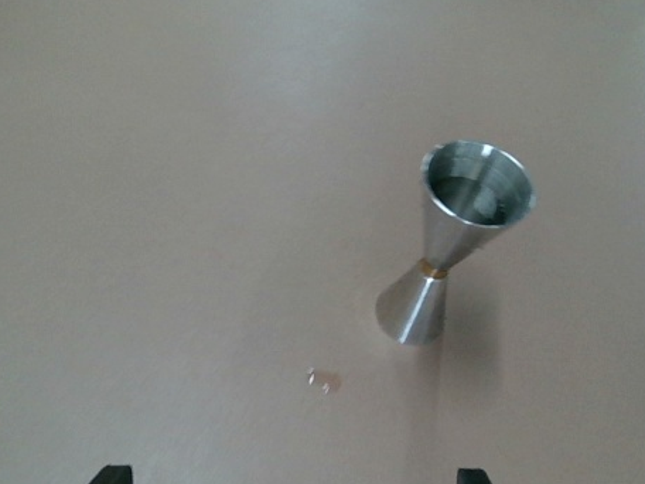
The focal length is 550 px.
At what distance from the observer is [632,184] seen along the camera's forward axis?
41.3 cm

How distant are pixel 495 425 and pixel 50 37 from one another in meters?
0.42

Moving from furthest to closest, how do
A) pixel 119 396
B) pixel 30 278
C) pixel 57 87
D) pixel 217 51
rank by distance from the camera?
pixel 217 51 > pixel 57 87 > pixel 30 278 > pixel 119 396

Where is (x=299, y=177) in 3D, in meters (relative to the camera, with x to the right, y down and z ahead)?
(-0.016, -0.043, 0.375)

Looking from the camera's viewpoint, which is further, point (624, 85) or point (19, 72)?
point (624, 85)

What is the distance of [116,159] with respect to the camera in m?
0.36

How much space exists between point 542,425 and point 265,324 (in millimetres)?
162

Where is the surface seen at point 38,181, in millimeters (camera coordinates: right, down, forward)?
(-177, -37, 345)

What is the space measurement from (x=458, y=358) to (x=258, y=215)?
151mm

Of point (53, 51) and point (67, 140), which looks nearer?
point (67, 140)

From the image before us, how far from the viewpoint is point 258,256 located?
0.33 meters

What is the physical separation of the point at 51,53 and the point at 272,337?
285 mm

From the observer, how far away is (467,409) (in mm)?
291

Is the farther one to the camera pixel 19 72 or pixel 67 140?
pixel 19 72

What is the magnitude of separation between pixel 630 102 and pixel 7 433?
51.5cm

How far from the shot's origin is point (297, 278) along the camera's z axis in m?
0.33

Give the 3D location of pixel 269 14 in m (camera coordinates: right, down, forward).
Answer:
(-0.045, -0.195, 0.481)

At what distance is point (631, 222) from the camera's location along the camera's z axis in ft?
1.28

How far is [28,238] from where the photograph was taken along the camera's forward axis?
320 mm

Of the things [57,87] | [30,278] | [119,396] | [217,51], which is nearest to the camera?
[119,396]

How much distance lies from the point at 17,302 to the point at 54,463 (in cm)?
9.3

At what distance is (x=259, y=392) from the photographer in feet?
0.93

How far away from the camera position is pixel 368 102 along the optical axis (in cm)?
42.9
